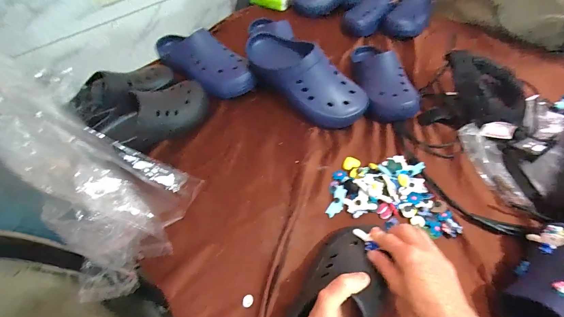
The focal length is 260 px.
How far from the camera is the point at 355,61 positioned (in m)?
0.649

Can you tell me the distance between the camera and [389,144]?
55.4 centimetres

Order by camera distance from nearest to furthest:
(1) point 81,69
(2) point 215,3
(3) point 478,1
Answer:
1. (3) point 478,1
2. (1) point 81,69
3. (2) point 215,3

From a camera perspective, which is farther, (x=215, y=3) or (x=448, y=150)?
(x=215, y=3)

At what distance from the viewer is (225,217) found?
1.526 feet

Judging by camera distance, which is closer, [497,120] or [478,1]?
[497,120]

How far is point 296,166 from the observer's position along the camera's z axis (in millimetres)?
523

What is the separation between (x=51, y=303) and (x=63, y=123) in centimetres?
36.7

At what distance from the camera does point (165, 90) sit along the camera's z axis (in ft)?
1.823

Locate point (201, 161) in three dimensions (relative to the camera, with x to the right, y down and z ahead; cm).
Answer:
(-16.0, 0.6, 52.0)

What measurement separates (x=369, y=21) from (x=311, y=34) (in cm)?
18.3

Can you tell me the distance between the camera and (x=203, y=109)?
0.589 m

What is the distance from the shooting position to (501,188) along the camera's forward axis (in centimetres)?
48.5

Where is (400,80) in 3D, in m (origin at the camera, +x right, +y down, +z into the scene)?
(0.253, -0.167, 0.559)

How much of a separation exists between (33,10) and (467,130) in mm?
1574

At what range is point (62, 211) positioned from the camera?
0.435 m

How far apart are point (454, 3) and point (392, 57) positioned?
459mm

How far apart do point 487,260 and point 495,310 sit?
2.74 inches

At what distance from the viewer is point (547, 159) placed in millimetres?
533

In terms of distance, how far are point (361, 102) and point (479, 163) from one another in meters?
0.255

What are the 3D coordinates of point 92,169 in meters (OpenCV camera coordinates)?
(-0.302, 0.017, 0.416)

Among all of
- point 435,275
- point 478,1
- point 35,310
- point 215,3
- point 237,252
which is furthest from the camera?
point 215,3
